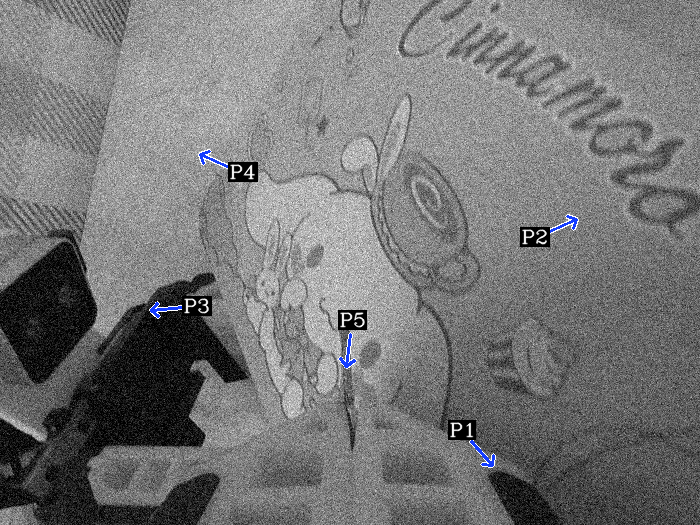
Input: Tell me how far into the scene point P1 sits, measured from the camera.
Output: Approximately 6.5cm
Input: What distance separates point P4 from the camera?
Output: Approximately 36.4cm
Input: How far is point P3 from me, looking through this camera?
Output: Approximately 21.4cm
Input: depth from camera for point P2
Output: Approximately 7.7cm
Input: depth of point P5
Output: Approximately 10.6cm
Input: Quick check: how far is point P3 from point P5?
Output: Approximately 14.5cm
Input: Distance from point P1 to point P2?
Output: Approximately 4.5cm
